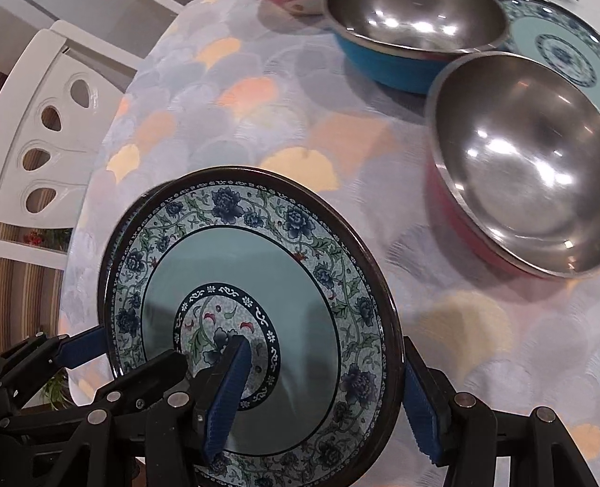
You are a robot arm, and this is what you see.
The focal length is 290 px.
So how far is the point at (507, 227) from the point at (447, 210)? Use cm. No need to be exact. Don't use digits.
four centimetres

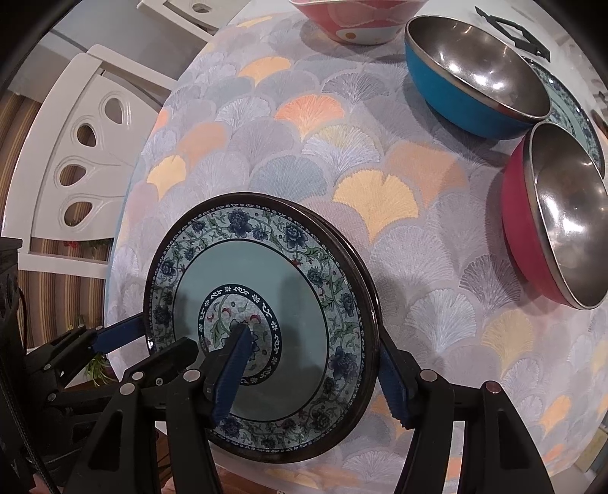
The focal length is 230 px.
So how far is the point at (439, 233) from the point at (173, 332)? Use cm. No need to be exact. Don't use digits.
twenty centimetres

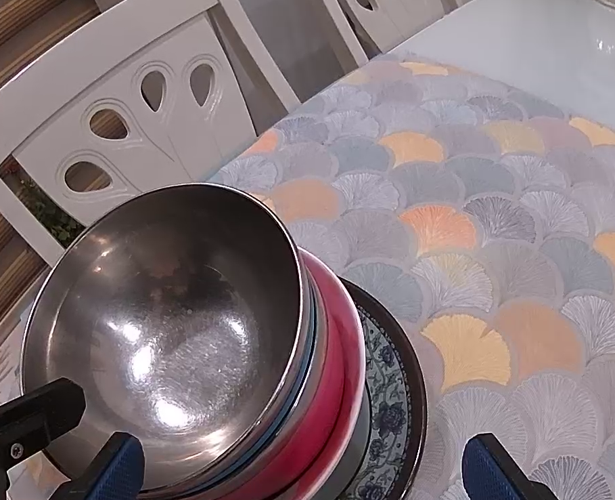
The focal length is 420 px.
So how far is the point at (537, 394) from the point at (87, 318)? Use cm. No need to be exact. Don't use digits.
twenty-two centimetres

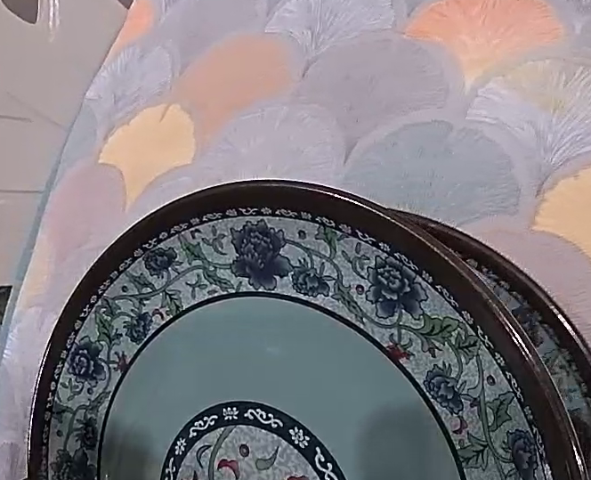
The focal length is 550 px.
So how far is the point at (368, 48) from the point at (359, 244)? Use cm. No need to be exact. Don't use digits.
ten centimetres

